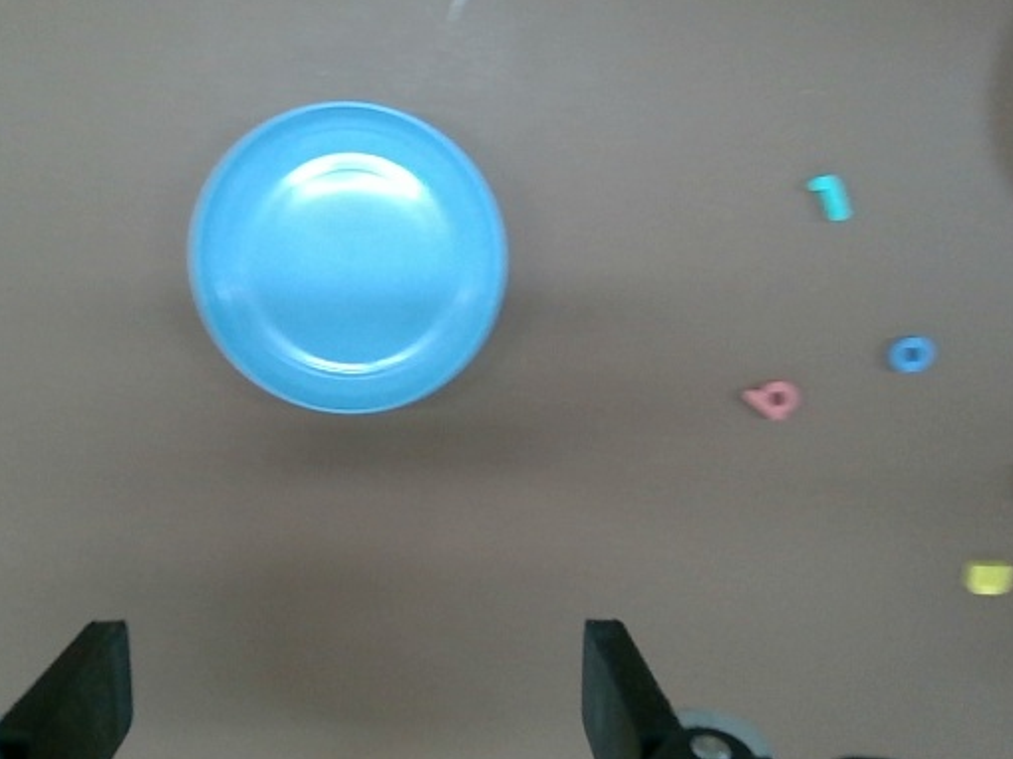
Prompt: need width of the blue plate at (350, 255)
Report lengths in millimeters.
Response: approximately 202 millimeters

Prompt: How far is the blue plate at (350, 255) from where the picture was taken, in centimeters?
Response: approximately 50.8 centimeters

